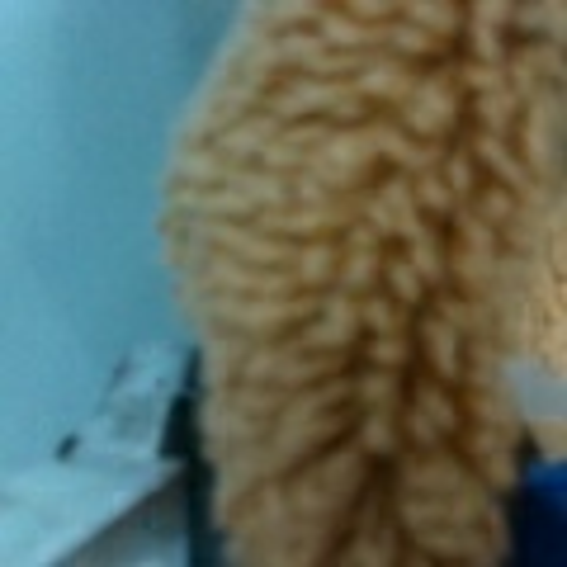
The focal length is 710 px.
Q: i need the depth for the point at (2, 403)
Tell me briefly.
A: Approximately 4.4 inches.
